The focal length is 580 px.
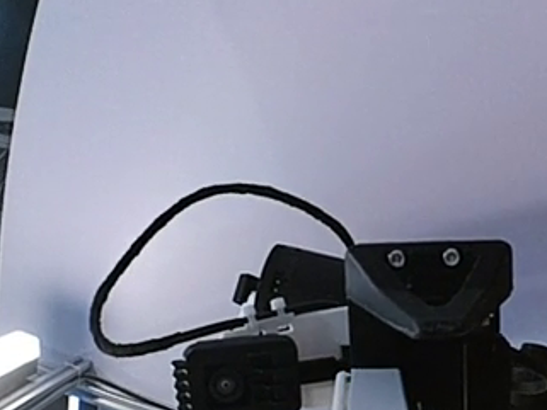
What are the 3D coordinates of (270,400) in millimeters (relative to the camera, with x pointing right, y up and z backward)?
(-3, -82, -236)

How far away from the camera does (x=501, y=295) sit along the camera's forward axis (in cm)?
18.9

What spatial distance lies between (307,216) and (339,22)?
10.71 inches

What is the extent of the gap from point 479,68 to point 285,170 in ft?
0.97

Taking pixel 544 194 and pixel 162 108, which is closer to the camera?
pixel 544 194

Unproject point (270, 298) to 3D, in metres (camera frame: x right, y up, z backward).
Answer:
(-0.002, -0.052, -0.319)

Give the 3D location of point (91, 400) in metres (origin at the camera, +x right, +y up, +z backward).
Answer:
(-0.305, -0.306, -0.875)

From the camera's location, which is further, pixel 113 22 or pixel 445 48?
pixel 113 22

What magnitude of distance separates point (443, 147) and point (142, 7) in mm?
494

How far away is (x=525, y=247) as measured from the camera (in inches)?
28.18

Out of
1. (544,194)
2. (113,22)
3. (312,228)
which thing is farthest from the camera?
(113,22)

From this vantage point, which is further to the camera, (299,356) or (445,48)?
(445,48)

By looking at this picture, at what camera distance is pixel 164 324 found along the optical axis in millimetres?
854

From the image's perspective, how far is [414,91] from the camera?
2.447 ft

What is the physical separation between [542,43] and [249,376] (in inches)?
26.03

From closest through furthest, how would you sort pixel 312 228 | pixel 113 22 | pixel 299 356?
pixel 299 356, pixel 312 228, pixel 113 22

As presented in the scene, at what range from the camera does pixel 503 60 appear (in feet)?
2.35

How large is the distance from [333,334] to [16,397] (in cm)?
63.2

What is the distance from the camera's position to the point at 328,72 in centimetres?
77.5

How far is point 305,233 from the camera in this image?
795 mm

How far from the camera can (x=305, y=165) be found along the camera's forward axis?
787 millimetres

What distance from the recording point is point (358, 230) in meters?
0.77

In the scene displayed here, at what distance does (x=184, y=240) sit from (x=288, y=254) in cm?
52.8
